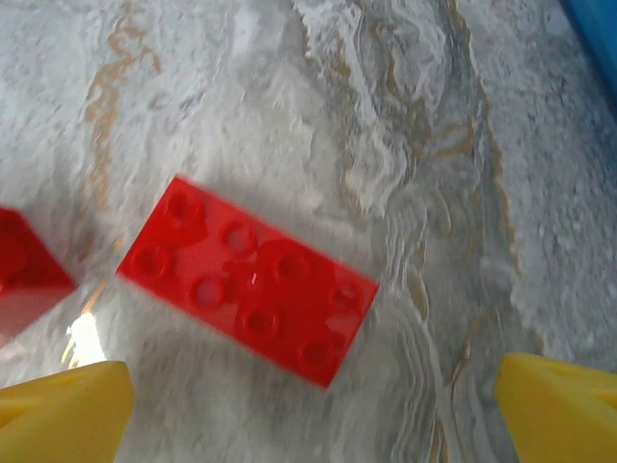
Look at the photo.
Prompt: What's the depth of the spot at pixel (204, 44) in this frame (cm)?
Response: 12.7

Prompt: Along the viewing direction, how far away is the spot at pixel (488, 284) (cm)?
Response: 12.5

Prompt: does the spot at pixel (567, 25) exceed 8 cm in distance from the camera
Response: yes

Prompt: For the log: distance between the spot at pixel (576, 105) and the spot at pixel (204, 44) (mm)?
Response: 134

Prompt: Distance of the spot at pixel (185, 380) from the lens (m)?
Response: 0.113

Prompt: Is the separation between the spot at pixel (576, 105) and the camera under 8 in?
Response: yes

